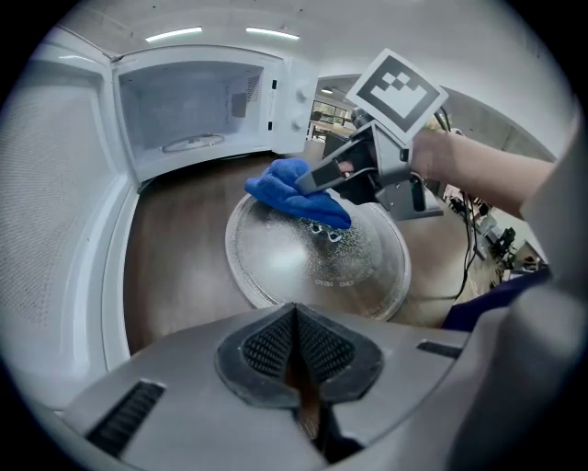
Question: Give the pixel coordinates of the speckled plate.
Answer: (312,258)

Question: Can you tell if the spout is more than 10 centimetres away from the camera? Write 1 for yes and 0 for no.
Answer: Not in view

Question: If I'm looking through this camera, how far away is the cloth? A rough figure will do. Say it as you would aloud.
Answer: Seventeen centimetres

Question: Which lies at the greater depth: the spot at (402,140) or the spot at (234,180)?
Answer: The spot at (234,180)

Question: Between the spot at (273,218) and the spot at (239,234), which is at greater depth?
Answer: The spot at (273,218)

